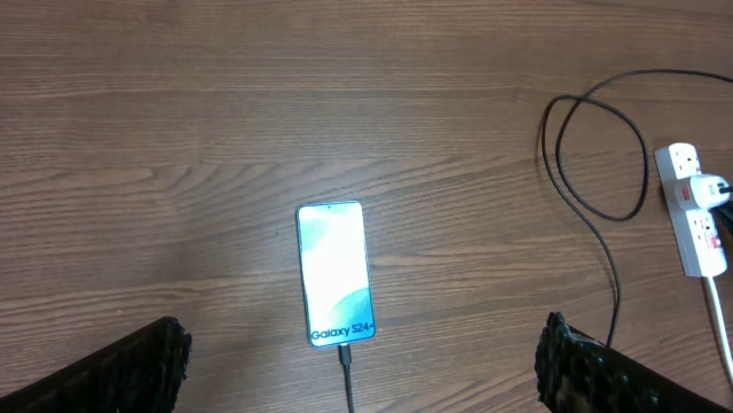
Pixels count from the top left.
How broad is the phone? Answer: approx. 7.4 centimetres
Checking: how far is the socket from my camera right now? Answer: approx. 57.1 centimetres
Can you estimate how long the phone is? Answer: approx. 15.8 centimetres
